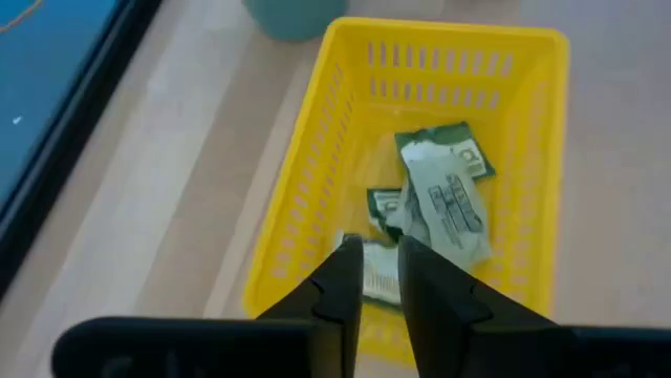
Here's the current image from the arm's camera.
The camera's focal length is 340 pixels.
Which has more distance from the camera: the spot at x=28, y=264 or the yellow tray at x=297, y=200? The spot at x=28, y=264.
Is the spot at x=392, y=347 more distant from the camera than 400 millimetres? No.
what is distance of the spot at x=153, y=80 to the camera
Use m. 0.257 metres.
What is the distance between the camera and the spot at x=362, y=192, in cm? 19.9 centimetres.
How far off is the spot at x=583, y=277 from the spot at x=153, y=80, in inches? 12.1 inches.
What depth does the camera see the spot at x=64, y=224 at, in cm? 22.7 centimetres.
